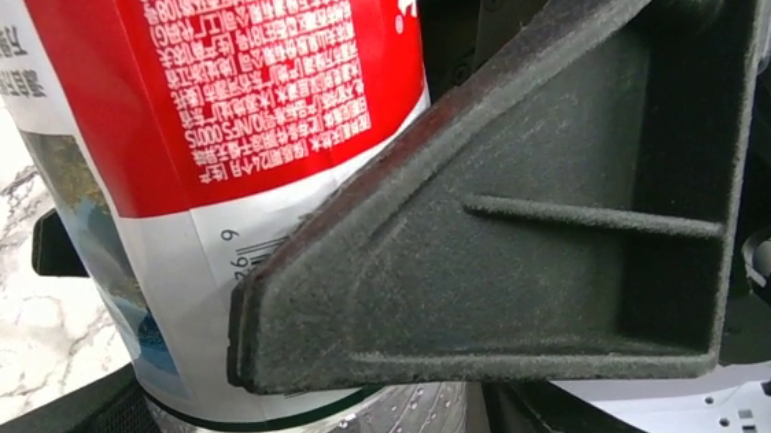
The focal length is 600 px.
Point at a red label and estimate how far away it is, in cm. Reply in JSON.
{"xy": [239, 51], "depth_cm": 6.0}
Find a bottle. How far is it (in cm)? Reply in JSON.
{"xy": [202, 51], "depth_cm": 6.0}
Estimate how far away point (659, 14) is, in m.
0.093
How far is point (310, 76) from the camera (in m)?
0.064
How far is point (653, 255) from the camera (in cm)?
10.1
